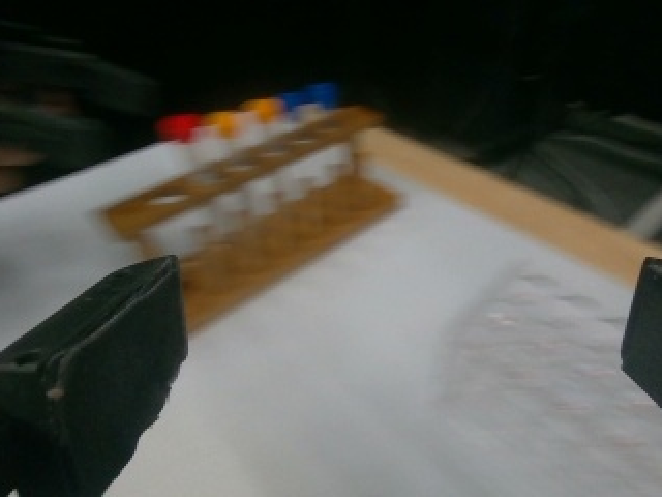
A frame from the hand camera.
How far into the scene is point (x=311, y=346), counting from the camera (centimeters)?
31.9
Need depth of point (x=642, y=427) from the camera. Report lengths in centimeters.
24.9
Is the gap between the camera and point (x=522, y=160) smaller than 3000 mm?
Yes
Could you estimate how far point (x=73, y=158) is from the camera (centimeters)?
23.3
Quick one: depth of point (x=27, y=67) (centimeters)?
27.6
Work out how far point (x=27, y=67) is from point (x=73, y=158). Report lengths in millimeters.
90
